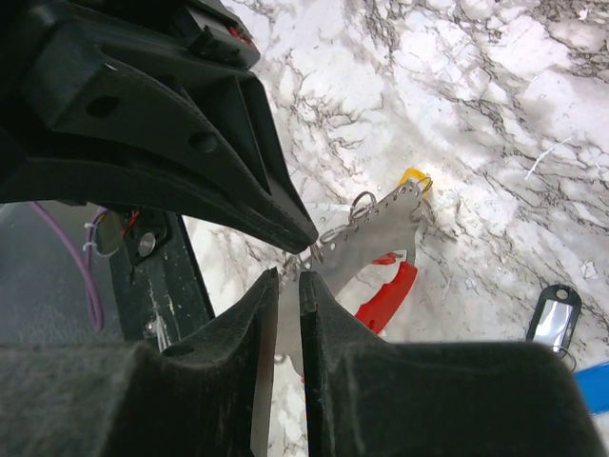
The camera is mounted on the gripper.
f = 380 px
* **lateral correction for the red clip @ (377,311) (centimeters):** right 5
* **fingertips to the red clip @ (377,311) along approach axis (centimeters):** 3
